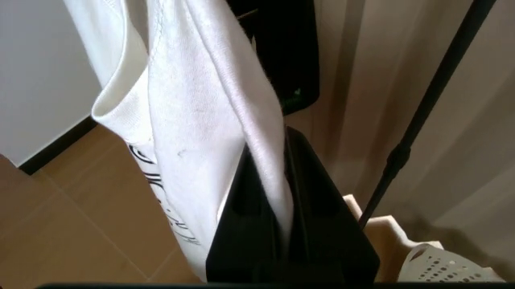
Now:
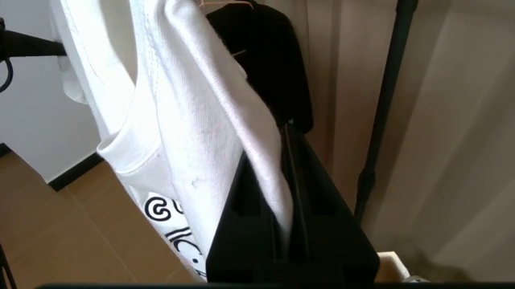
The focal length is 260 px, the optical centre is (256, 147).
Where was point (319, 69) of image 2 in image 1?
[332, 32]
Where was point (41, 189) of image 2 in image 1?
[10, 175]
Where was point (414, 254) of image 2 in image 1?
[413, 217]
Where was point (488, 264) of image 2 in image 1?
[488, 226]
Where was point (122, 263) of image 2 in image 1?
[116, 246]
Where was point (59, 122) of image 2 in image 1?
[23, 98]
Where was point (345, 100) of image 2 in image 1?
[360, 68]
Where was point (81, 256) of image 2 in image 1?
[69, 242]
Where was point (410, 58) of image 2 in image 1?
[447, 19]
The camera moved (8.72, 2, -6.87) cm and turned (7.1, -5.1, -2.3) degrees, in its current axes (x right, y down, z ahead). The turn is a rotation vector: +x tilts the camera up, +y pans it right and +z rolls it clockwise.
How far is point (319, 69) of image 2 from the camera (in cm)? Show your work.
In image 1: (332, 32)
Lens distortion: small
Without the rotation = (332, 32) rotated by (-7.1, 5.1, 2.3) degrees = (358, 69)
Parallax in x = 358 - 319 = 39 px
Pixels from centre = 358 - 256 = 102 px
Depth = (focal length × move right - pixels from centre × move ahead) / parallax = (260 × 8.72 - 102 × (-6.87)) / 39 = (2267.2 - (-700.74)) / 39 = 2967.94 / 39 = 76.1 cm
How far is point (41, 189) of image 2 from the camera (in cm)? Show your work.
In image 1: (10, 175)
Lens distortion: too large to triangulate
Depth by eye ≈ 169.2 cm
